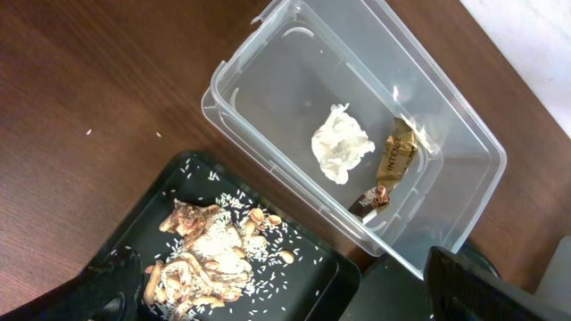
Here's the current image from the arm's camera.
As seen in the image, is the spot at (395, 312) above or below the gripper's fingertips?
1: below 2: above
1
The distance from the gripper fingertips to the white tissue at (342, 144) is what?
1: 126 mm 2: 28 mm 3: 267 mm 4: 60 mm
3
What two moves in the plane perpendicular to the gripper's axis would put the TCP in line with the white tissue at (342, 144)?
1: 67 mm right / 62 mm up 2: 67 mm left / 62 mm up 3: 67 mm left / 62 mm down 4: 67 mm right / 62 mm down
4
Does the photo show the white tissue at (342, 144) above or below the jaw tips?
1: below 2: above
2
